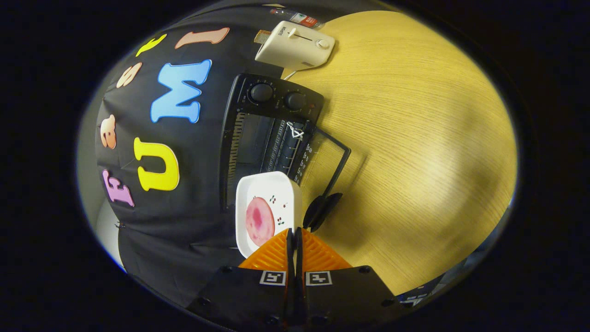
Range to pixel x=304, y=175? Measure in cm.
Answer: Measured from the camera, pixel x=304, y=175 is 33.4cm away.
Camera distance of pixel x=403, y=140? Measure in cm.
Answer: The distance from the camera to pixel x=403, y=140 is 15.4cm.
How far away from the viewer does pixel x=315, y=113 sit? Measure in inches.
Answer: Pixel x=315, y=113 has a depth from the camera of 10.9in.
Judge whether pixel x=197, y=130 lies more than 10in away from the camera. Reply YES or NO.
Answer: YES
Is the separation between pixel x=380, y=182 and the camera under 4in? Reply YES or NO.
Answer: NO
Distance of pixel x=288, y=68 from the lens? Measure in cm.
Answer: Pixel x=288, y=68 appears at a camera distance of 32.7cm.
